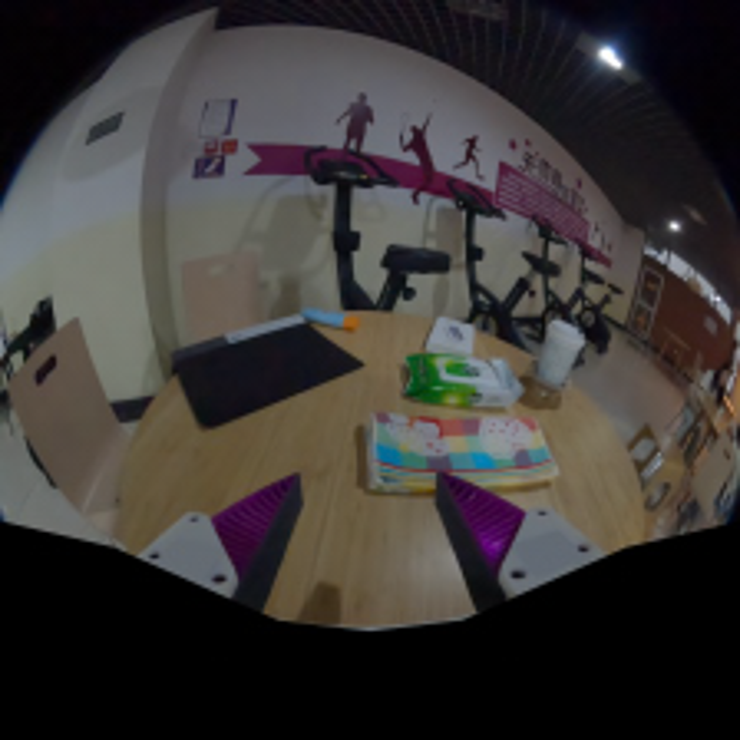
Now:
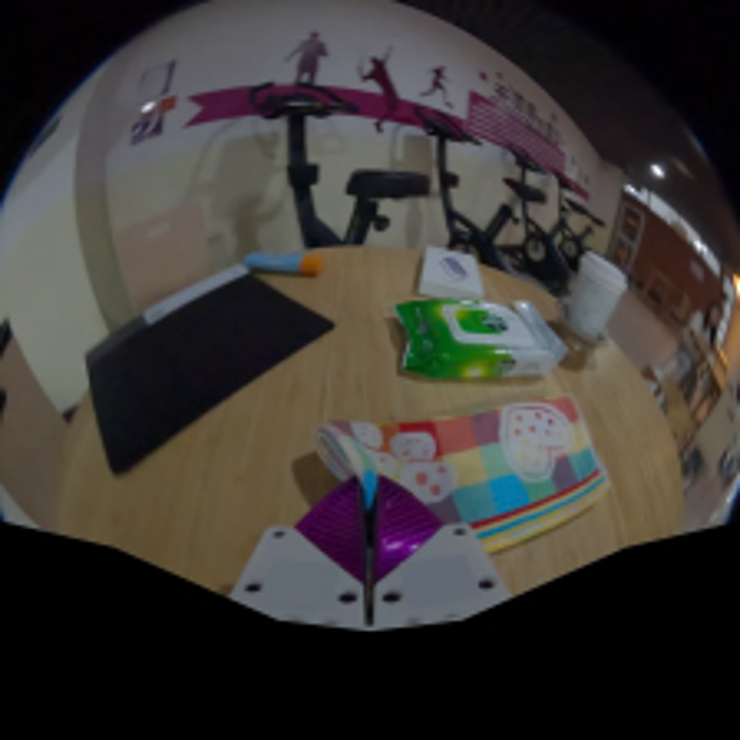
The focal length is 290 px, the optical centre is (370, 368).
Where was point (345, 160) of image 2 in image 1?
[383, 228]
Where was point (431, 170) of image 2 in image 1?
[460, 242]
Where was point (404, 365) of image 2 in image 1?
[405, 391]
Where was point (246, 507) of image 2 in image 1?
[298, 452]
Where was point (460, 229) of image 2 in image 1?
[482, 301]
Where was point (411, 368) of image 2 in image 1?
[409, 394]
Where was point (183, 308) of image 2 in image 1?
[257, 338]
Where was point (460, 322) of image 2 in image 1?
[446, 368]
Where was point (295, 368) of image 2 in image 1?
[336, 386]
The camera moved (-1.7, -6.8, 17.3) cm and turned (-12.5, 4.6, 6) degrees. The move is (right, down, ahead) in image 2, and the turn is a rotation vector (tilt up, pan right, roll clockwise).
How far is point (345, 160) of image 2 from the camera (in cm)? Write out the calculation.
Same point in image 1: (383, 228)
Lens distortion: too large to triangulate
Depth ≈ 155.6 cm
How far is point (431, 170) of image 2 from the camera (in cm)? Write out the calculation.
Same point in image 1: (460, 242)
Lens distortion: too large to triangulate
Depth ≈ 190.9 cm
